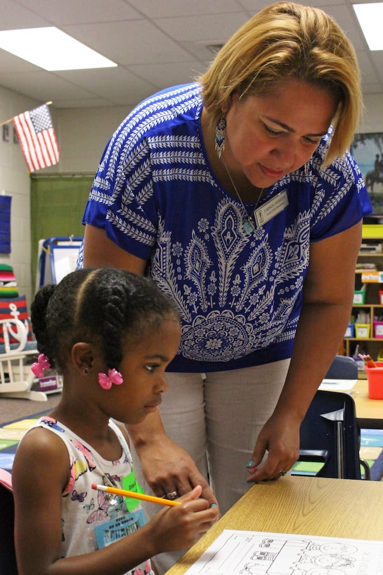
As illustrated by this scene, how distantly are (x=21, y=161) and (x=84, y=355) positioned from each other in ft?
22.0

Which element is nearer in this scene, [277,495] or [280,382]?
[277,495]

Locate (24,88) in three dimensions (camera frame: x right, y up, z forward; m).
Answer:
(-1.71, 2.04, 7.09)

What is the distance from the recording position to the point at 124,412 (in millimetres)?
1064

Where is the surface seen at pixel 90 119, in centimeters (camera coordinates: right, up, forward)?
(-116, 192, 796)

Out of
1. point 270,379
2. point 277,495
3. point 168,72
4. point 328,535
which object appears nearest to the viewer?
point 328,535

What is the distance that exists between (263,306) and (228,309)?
0.07 m

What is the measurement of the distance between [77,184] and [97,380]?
7010 mm

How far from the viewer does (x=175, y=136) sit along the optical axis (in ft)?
3.93

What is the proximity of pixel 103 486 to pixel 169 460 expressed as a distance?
17 centimetres

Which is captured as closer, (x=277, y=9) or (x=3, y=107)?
(x=277, y=9)

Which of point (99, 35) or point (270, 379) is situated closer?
point (270, 379)

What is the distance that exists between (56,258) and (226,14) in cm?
255

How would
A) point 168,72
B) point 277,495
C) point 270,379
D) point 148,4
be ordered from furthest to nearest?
point 168,72, point 148,4, point 270,379, point 277,495

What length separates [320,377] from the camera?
1295 millimetres

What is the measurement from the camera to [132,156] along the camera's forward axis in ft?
3.87

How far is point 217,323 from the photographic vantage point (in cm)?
127

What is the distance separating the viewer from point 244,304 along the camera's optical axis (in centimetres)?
127

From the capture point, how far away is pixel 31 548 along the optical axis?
0.94 meters

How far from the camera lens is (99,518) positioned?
3.42 feet

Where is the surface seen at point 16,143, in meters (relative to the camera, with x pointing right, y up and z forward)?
(-1.82, 1.50, 7.23)

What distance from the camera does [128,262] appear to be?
121 centimetres

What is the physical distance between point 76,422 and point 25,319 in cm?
514
